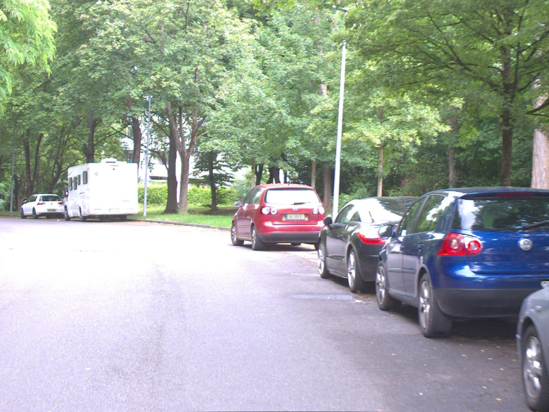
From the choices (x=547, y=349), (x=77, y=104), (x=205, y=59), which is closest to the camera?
(x=547, y=349)

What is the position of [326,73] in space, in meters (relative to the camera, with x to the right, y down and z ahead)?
(1.74, -4.46, 39.70)

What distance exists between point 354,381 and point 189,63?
42.1 m

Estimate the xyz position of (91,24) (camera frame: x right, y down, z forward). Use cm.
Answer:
(-856, -842, 5509)

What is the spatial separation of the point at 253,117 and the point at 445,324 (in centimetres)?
3593

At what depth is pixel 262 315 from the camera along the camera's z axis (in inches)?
547

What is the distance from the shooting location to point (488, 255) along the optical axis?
36.6 ft

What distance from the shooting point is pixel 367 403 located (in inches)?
328

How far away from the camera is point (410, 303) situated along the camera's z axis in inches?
520

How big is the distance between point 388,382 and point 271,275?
34.8 ft

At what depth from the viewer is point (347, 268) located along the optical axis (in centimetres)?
1794

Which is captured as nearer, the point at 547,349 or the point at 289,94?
the point at 547,349

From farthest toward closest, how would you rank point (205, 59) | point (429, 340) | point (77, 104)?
point (77, 104) > point (205, 59) > point (429, 340)

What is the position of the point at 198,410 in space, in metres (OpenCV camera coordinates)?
(-0.52, 1.39, 8.06)

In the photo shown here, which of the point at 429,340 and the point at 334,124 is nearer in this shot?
the point at 429,340

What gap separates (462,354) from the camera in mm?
10819

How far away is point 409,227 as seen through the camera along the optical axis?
13593 mm

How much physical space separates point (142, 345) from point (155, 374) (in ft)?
5.48

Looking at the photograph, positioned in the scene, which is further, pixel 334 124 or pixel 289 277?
pixel 334 124

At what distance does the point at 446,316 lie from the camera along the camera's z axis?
1138 centimetres

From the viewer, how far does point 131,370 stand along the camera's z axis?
9.85 metres

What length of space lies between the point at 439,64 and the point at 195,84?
30789 mm

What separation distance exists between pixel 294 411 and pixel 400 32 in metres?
17.4
